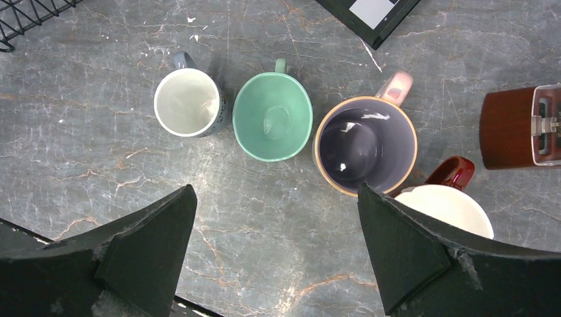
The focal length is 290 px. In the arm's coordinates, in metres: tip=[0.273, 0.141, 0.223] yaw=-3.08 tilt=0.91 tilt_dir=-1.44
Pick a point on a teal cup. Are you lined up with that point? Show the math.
Teal cup: pixel (271, 115)
Going straight down, the gripper lands at: (292, 175)
Offset right in the picture ≈ -0.026 m
Offset up in the picture ≈ 0.076 m
Picture right, in the arm's axes = (cos(yaw), sin(yaw)) = (cos(-3.08), sin(-3.08)) = (-0.998, -0.062)
Picture up, in the arm's axes = (-sin(yaw), cos(yaw)) = (0.062, -0.998)
Move = offset right × picture right + offset up × picture up = -0.026 × (-0.998, -0.062) + 0.076 × (0.062, -0.998) = (0.031, -0.074) m
New position = tip + move = (0.273, 0.141) + (0.031, -0.074) = (0.304, 0.067) m
Distance to move = √(0.031² + (-0.074)²) = 0.080 m
Lined up (within 0.02 m)? 0.080 ≥ 0.02, so no
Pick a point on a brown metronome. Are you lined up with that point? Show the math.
Brown metronome: pixel (520, 111)
Going straight down, the gripper lands at: (292, 175)
Offset right in the picture ≈ 0.235 m
Offset up in the picture ≈ 0.069 m
Picture right, in the arm's axes = (cos(yaw), sin(yaw)) = (cos(-3.08), sin(-3.08)) = (-0.998, -0.062)
Picture up, in the arm's axes = (-sin(yaw), cos(yaw)) = (0.062, -0.998)
Move = offset right × picture right + offset up × picture up = 0.235 × (-0.998, -0.062) + 0.069 × (0.062, -0.998) = (-0.230, -0.083) m
New position = tip + move = (0.273, 0.141) + (-0.230, -0.083) = (0.043, 0.058) m
Distance to move = √((-0.230)² + (-0.083)²) = 0.245 m
Lined up (within 0.02 m)? 0.245 ≥ 0.02, so no
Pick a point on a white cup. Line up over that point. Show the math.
White cup: pixel (190, 102)
Going straight down, the gripper lands at: (292, 175)
Offset right in the picture ≈ -0.118 m
Offset up in the picture ≈ 0.085 m
Picture right, in the arm's axes = (cos(yaw), sin(yaw)) = (cos(-3.08), sin(-3.08)) = (-0.998, -0.062)
Picture up, in the arm's axes = (-sin(yaw), cos(yaw)) = (0.062, -0.998)
Move = offset right × picture right + offset up × picture up = -0.118 × (-0.998, -0.062) + 0.085 × (0.062, -0.998) = (0.123, -0.078) m
New position = tip + move = (0.273, 0.141) + (0.123, -0.078) = (0.396, 0.063) m
Distance to move = √(0.123² + (-0.078)²) = 0.146 m
Already lined up (within 0.02 m)? 0.146 ≥ 0.02, so no
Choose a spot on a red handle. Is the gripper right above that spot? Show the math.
Red handle: pixel (452, 174)
Going straight down, the gripper lands at: (292, 175)
Offset right in the picture ≈ 0.162 m
Offset up in the picture ≈ 0.005 m
Picture right, in the arm's axes = (cos(yaw), sin(yaw)) = (cos(-3.08), sin(-3.08)) = (-0.998, -0.062)
Picture up, in the arm's axes = (-sin(yaw), cos(yaw)) = (0.062, -0.998)
Move = offset right × picture right + offset up × picture up = 0.162 × (-0.998, -0.062) + 0.005 × (0.062, -0.998) = (-0.161, -0.015) m
New position = tip + move = (0.273, 0.141) + (-0.161, -0.015) = (0.112, 0.126) m
Distance to move = √((-0.161)² + (-0.015)²) = 0.162 m
Lined up (within 0.02 m)? 0.162 ≥ 0.02, so no
